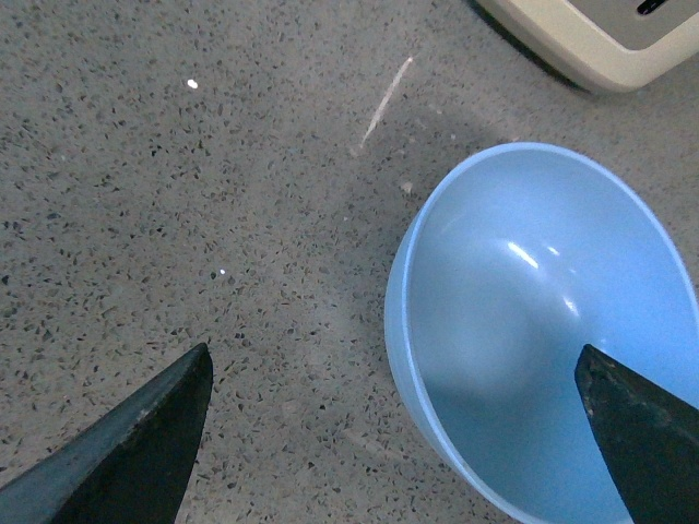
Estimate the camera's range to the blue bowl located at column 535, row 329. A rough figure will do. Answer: ~21 centimeters
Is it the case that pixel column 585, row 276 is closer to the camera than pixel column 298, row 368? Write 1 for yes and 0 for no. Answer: 0
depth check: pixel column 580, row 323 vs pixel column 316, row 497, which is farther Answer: pixel column 580, row 323
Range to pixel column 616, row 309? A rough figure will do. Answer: ~20 centimeters
